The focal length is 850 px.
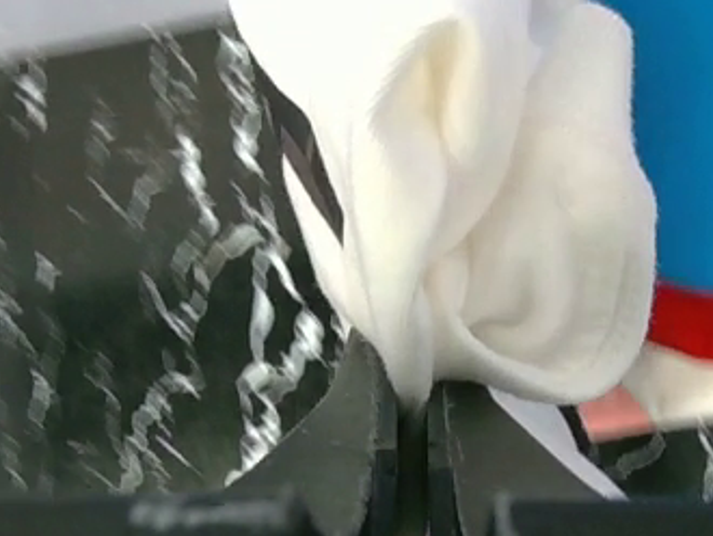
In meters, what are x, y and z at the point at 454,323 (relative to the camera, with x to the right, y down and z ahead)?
(0.013, 0.007, 0.114)

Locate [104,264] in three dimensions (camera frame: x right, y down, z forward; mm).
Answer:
(-140, -2, 486)

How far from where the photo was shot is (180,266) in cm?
47.5

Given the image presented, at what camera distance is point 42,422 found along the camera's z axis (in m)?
0.486

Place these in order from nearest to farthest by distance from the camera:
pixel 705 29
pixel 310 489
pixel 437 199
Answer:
pixel 310 489 < pixel 437 199 < pixel 705 29

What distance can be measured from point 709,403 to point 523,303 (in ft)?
0.883

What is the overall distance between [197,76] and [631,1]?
253 millimetres

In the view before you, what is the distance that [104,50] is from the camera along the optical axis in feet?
1.642

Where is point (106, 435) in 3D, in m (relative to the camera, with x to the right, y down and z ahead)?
(-0.135, 0.091, 0.476)

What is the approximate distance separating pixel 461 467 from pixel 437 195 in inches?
1.56

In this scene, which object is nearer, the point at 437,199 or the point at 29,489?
the point at 437,199

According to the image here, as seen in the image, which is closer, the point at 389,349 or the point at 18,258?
the point at 389,349

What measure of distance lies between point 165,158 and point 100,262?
6.9 centimetres

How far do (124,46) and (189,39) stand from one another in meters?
0.040

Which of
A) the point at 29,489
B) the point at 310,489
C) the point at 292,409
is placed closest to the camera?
the point at 310,489

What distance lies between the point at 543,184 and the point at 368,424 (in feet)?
0.151

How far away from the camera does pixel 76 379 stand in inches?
19.03

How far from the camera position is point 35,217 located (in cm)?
50.0

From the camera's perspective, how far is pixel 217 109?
1.573ft

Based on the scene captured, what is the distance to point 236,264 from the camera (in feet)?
1.533

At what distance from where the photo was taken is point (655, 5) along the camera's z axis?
32.6cm

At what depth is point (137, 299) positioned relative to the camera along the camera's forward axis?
479 millimetres

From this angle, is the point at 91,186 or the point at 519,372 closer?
the point at 519,372
